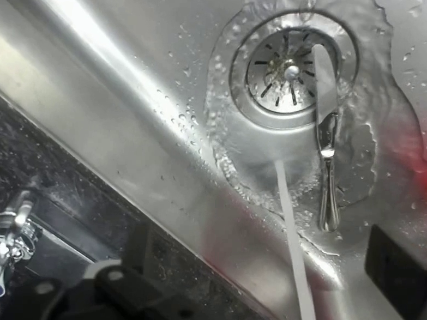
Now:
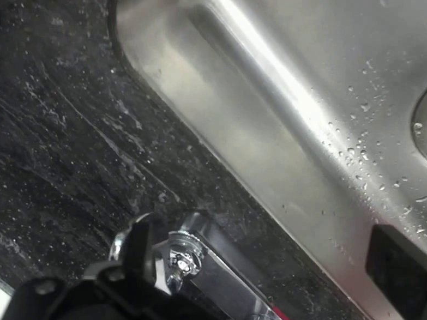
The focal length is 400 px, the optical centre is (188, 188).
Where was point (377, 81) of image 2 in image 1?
[194, 45]
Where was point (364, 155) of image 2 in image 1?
[194, 120]
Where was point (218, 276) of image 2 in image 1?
[59, 256]
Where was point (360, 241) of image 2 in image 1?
[202, 203]
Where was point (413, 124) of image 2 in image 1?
[231, 87]
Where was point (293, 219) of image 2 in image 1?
[130, 184]
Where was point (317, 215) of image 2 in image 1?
[156, 180]
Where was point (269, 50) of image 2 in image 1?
[83, 15]
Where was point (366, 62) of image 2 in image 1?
[180, 27]
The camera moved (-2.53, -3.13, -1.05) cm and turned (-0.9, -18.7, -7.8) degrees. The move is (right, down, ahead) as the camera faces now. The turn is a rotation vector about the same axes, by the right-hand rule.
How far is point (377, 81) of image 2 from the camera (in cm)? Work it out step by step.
Match in image 1: (194, 45)
Lens distortion: small
With the camera's turn undone = (194, 45) rotated by (0.9, 18.7, 7.8) degrees = (352, 39)
Shift in y = 39 - 81 = -42 px
Pixels from centre = 39 - 188 = -149 px
Depth = (focal length · move down - pixels from centre · move ahead) / shift = (400 · (-3.13) - (-149) · (-1.05)) / (-42) = (-1252 - 156.45) / (-42) = -1408.45 / (-42) = 33.5 cm
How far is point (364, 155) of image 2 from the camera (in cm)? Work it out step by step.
Match in image 1: (194, 120)
Lens distortion: small
With the camera's turn undone = (194, 120) rotated by (0.9, 18.7, 7.8) degrees = (341, 120)
Shift in y = 120 - 155 = -35 px
Pixels from centre = 120 - 188 = -68 px
Depth = (focal length · move down - pixels from centre · move ahead) / shift = (400 · (-3.13) - (-68) · (-1.05)) / (-35) = (-1252 - 71.4) / (-35) = -1323.4 / (-35) = 37.8 cm
